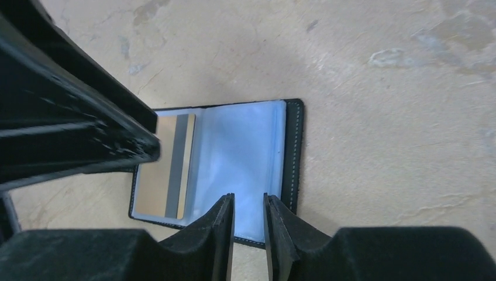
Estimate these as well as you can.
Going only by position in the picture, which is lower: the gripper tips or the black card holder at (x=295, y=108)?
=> the gripper tips
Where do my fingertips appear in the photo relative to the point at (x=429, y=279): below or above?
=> above
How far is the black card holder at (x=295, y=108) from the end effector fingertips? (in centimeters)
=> 7.6 centimeters
